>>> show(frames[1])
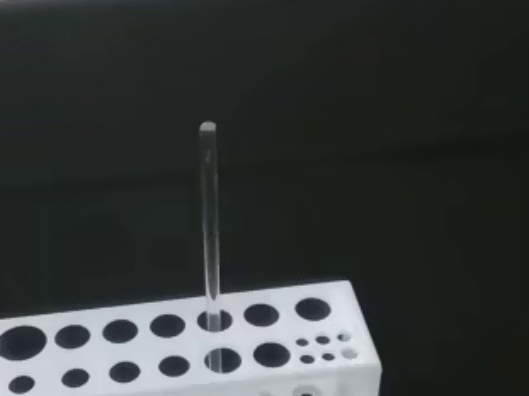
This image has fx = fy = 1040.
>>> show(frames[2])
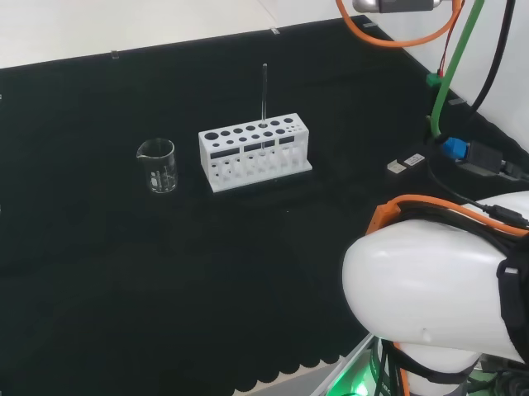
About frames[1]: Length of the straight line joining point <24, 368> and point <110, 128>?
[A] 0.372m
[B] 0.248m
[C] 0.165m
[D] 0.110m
A
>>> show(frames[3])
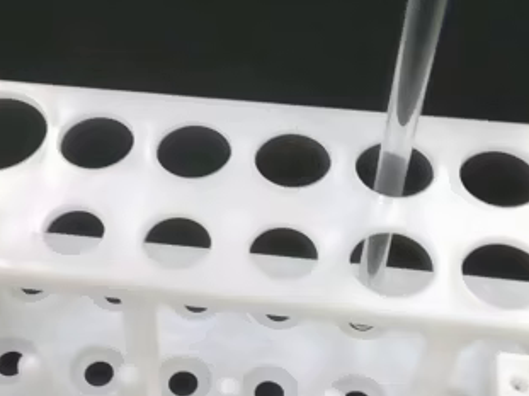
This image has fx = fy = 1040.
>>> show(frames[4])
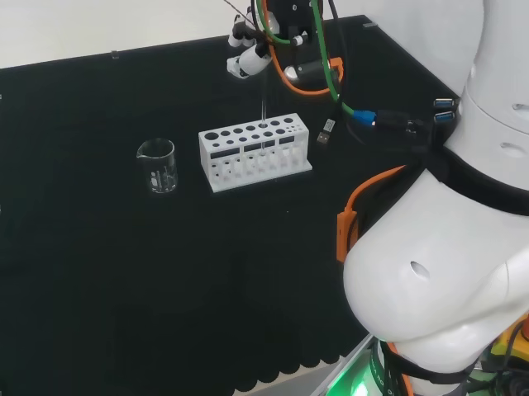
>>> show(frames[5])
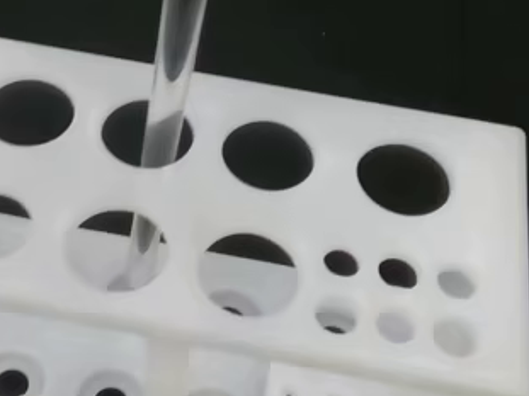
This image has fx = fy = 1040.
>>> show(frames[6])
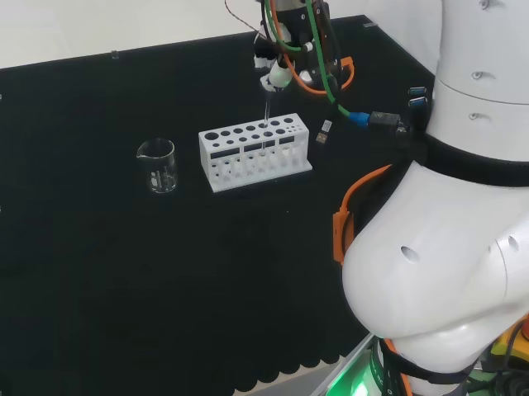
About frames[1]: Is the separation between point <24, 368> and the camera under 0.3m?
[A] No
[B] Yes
A
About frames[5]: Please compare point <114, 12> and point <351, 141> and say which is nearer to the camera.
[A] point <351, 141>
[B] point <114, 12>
A
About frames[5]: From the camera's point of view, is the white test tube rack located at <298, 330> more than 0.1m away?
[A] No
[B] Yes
B
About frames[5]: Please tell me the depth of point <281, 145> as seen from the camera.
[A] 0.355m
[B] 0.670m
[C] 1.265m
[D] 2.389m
A
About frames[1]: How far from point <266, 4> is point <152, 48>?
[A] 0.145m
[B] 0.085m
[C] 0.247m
A
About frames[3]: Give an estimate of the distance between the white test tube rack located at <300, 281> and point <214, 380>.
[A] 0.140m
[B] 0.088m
B
